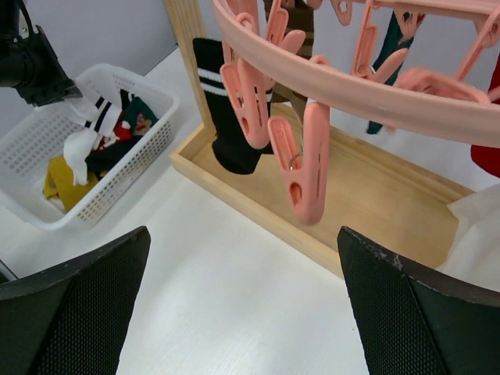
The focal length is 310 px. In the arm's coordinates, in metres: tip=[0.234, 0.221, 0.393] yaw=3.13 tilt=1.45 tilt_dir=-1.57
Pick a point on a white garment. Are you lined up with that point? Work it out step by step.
White garment: pixel (476, 234)
Going straight down, the gripper lands at: (269, 338)
Gap right in the picture ~ 0.298 m
Gap up in the picture ~ 0.114 m
Picture right, in the arm's axes = (cos(yaw), sin(yaw)) = (cos(3.13), sin(3.13)) = (-1.000, 0.012)
Picture up, in the arm's axes = (-sin(yaw), cos(yaw)) = (-0.012, -1.000)
Move = gap right * picture right + gap up * picture up = 0.298 * (-1.000, 0.012) + 0.114 * (-0.012, -1.000) = (-0.299, -0.110) m
Target = tip + move = (0.234, 0.221) + (-0.299, -0.110) = (-0.065, 0.111) m
Distance to move = sqrt((-0.299)**2 + (-0.110)**2) = 0.319 m
Lined up (within 0.02 m)? 0.319 >= 0.02, so no
